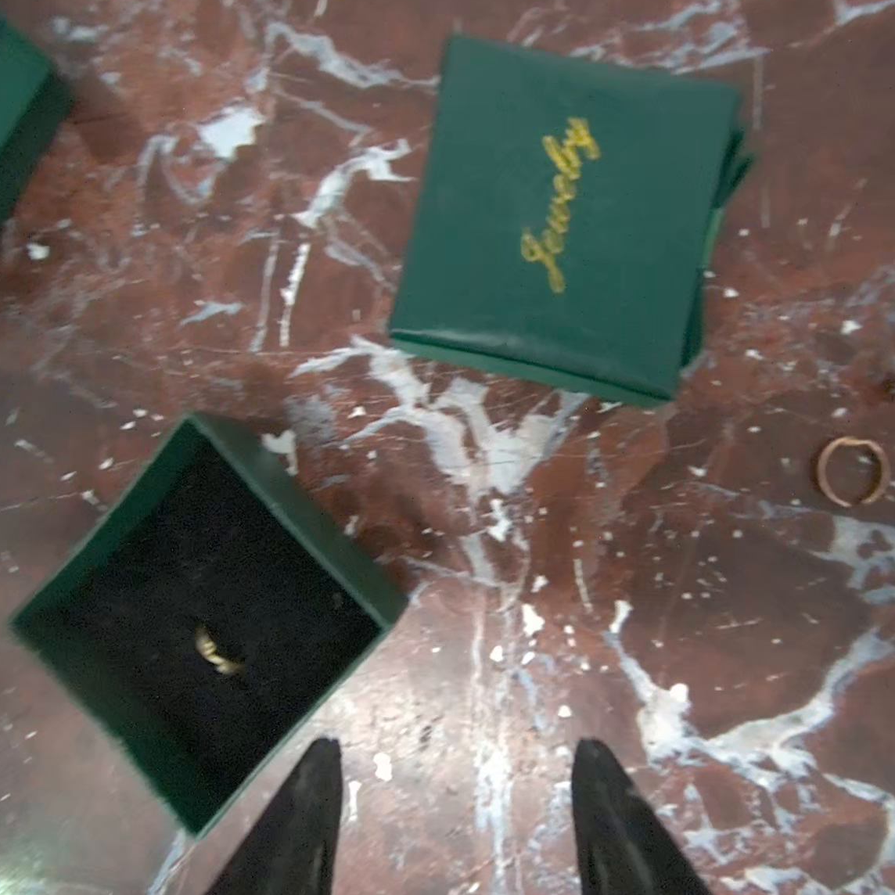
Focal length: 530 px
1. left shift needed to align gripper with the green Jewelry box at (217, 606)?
yes
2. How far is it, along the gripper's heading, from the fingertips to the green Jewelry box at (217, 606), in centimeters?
around 6.7 cm
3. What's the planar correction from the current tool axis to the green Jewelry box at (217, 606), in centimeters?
left: 7.5 cm; down: 2.5 cm
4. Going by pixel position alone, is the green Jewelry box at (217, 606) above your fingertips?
yes
